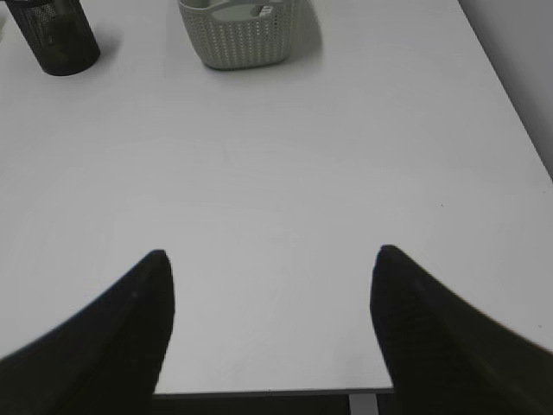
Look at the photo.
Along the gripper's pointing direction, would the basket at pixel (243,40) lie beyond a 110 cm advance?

No.

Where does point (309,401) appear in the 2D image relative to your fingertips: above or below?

Below.

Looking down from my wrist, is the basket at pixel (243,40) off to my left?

Yes.

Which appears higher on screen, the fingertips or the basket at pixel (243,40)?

The basket at pixel (243,40).

